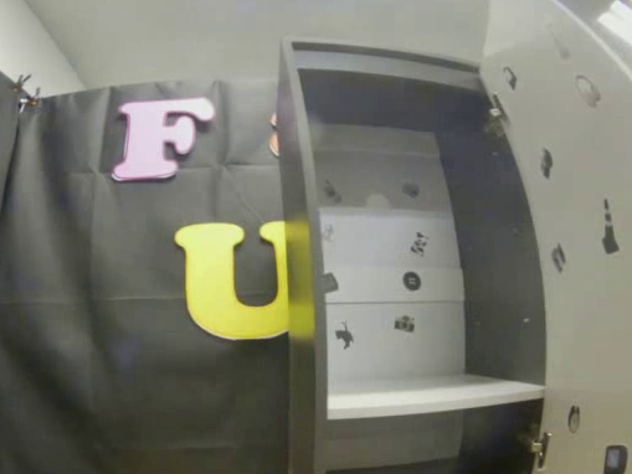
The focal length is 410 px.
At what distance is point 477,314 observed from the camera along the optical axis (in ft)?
2.665

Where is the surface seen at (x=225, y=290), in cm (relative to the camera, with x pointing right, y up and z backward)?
(-22.1, -14.9, -94.5)

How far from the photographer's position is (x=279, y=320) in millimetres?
943

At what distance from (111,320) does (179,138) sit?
2.236 ft

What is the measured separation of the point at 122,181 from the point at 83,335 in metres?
0.518

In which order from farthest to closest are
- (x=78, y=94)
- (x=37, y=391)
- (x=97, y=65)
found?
(x=97, y=65)
(x=78, y=94)
(x=37, y=391)

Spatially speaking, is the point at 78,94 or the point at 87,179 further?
the point at 78,94

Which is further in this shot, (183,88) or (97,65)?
(97,65)

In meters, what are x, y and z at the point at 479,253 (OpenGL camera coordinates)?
(0.361, -0.023, -0.824)

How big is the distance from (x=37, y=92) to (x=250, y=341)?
4.525 ft

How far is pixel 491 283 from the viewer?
0.773 m

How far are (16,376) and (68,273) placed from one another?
349 millimetres

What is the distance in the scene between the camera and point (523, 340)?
25.17 inches

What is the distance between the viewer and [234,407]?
857 mm

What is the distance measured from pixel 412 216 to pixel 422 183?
0.113 m

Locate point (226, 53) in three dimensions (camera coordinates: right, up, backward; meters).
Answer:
(-0.540, 1.586, -2.647)

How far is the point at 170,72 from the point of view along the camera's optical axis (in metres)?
2.790

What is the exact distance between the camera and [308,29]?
7.946 ft

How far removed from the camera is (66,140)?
108.4 cm

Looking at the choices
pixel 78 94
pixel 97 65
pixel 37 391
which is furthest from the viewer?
pixel 97 65

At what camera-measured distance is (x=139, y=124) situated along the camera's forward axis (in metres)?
1.178

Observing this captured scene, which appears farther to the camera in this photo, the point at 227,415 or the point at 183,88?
the point at 183,88

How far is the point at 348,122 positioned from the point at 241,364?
28.48 inches
